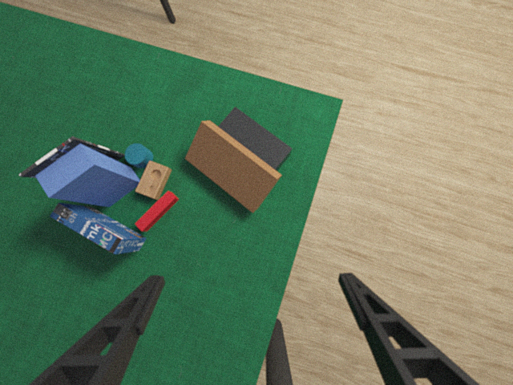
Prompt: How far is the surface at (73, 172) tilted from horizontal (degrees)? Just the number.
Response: 0

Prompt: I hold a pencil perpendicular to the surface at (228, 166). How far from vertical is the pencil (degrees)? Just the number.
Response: 34

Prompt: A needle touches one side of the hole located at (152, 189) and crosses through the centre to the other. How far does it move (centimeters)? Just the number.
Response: 1.2

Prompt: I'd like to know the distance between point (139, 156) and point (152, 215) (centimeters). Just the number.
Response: 11.7

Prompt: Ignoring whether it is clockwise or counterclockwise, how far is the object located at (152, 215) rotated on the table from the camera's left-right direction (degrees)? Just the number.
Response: 46

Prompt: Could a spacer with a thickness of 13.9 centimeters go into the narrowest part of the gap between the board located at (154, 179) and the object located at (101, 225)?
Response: no

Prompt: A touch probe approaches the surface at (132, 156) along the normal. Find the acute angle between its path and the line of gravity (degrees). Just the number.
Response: 0

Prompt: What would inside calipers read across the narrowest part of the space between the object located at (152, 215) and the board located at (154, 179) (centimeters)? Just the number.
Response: 1.0

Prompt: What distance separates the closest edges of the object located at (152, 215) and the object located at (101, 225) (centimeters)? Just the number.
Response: 1.2

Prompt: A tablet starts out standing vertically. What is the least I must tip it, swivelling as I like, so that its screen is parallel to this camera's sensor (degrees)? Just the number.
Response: 80

